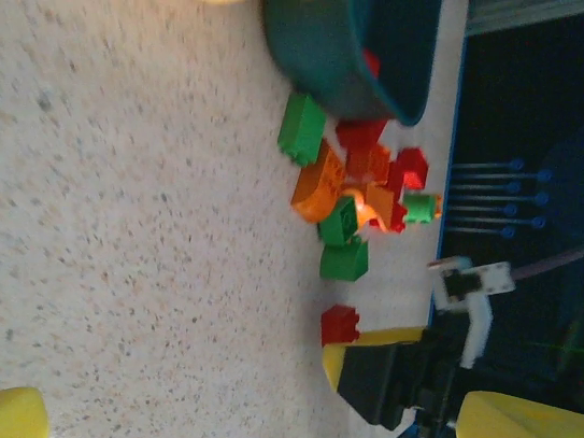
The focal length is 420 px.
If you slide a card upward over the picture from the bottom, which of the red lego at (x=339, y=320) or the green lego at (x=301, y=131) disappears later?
the green lego

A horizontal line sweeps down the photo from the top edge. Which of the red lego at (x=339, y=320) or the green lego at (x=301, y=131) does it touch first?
the green lego

